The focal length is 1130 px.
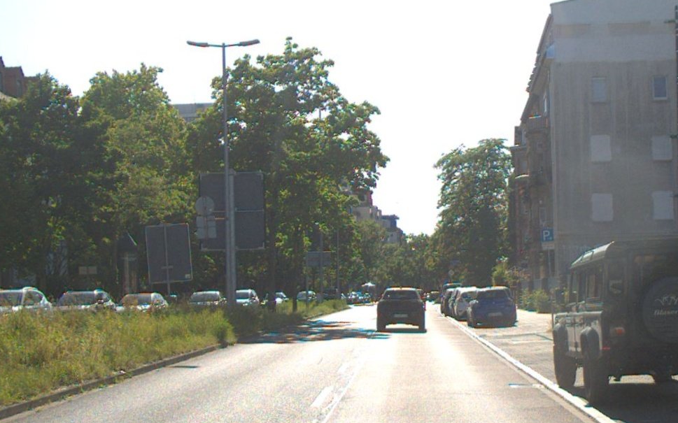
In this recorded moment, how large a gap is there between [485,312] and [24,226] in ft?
70.3

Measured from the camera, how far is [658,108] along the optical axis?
72.0 m

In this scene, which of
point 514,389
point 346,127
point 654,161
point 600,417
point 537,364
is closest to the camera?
point 600,417

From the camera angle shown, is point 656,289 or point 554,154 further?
point 554,154

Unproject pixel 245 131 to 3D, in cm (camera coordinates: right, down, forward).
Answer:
(-378, -309, 4691)

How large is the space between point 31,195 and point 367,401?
137 ft

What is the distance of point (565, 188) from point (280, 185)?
27.8 meters

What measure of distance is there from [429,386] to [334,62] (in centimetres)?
3547

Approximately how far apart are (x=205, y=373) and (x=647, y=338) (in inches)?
364

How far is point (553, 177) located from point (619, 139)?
16.1 feet

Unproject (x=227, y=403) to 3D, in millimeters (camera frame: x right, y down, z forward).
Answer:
(-1473, 2426, 15004)

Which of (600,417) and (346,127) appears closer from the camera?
(600,417)

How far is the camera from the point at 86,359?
1837 cm

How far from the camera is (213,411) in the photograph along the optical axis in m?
14.0

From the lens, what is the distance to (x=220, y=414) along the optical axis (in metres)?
13.7

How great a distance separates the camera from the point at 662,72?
237 feet

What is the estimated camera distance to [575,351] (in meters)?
16.3

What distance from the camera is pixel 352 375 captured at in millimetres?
19487

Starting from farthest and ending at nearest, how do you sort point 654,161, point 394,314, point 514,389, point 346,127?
point 654,161 → point 346,127 → point 394,314 → point 514,389

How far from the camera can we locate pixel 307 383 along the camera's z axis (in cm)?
1802

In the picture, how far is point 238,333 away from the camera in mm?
33319

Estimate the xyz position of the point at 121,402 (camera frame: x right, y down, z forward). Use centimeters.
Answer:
(-293, 246, 1542)

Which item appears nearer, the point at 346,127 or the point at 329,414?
the point at 329,414
